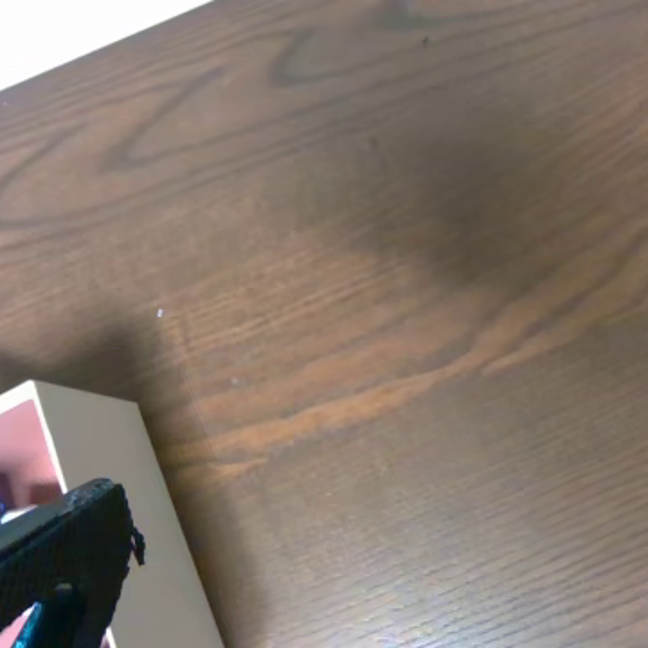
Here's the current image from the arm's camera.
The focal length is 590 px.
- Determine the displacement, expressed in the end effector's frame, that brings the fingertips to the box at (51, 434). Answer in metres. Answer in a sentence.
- The gripper should go 0.169m to the left, 0.093m down and 0.156m forward.
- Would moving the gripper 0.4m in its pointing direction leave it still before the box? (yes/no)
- No
